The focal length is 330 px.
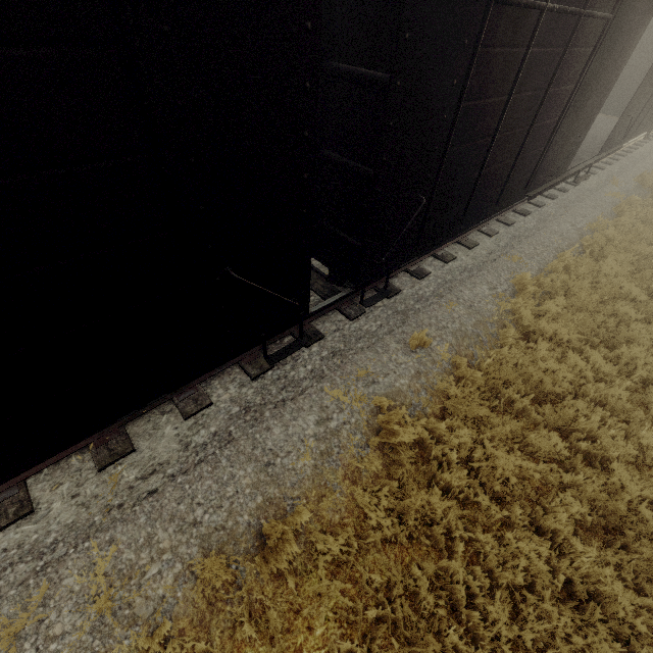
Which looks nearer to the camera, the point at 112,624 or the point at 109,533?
the point at 112,624

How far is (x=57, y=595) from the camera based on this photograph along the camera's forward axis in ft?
10.3

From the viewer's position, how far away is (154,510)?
3.70 metres

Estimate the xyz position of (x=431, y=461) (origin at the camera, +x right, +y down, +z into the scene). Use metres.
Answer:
(1.48, 1.92, 4.62)

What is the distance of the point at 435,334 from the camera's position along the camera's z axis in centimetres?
605

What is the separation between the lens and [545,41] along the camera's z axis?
4414mm

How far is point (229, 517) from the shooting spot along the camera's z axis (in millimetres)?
3719

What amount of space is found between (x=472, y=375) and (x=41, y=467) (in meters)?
6.10

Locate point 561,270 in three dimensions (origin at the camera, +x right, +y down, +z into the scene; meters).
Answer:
(5.81, -1.37, 8.06)

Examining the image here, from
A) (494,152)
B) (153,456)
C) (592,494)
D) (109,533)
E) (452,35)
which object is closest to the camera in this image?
(452,35)

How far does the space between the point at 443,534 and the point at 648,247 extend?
1000cm

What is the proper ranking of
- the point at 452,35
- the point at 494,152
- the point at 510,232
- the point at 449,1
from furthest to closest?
the point at 510,232, the point at 494,152, the point at 452,35, the point at 449,1

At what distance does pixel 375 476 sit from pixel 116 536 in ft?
10.2

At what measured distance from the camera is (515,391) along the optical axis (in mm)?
5395

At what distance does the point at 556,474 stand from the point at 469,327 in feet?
9.00

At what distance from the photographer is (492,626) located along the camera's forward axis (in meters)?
3.37

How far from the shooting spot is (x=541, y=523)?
418 cm

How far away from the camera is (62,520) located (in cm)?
346

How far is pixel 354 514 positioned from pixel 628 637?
10.5 ft

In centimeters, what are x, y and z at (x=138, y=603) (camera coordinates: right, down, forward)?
(-183, 269, 317)

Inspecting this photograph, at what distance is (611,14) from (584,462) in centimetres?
702

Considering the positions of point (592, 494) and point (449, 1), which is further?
point (592, 494)

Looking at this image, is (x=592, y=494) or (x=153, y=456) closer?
(x=153, y=456)
